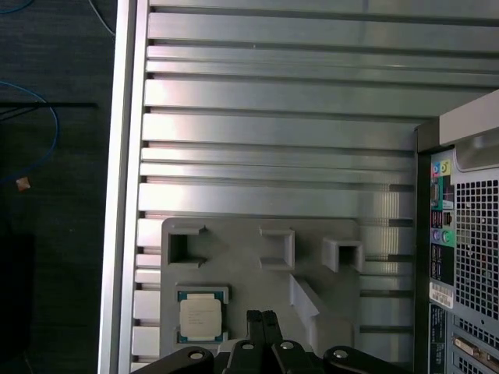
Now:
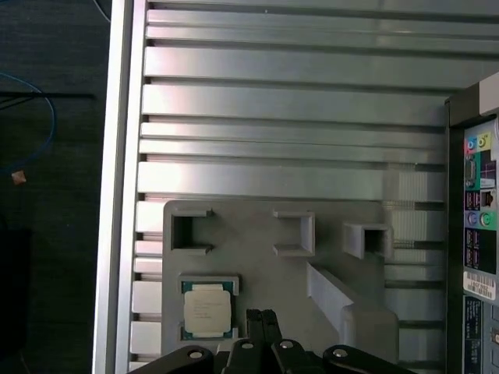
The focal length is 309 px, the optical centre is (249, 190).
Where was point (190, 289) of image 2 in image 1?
[185, 298]
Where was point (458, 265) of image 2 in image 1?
[425, 276]
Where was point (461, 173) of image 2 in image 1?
[428, 194]
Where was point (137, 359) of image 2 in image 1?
[138, 360]
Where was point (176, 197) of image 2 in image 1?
[173, 215]
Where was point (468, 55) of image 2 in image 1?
[436, 87]
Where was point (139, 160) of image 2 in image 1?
[139, 181]
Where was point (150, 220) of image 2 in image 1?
[149, 235]
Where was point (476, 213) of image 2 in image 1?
[439, 231]
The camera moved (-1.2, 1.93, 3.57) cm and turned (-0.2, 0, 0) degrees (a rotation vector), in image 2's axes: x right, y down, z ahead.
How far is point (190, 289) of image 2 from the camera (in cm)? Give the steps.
Match in image 1: (185, 298)
Lens distortion: small
Corrected for the turn = (185, 298) rotated by (0.2, 0, 0) degrees = (185, 297)
Parallax in y = 297 - 289 = 8 px, too small to triangulate
Depth by eye ≈ 28.7 cm
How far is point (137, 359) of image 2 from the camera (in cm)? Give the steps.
Match in image 1: (138, 360)
Lens distortion: small
Corrected for the turn = (138, 360) rotated by (0.2, 0, 0) degrees = (138, 359)
Parallax in x = 138 - 137 = 1 px, too small to triangulate
Depth by eye ≈ 30.5 cm
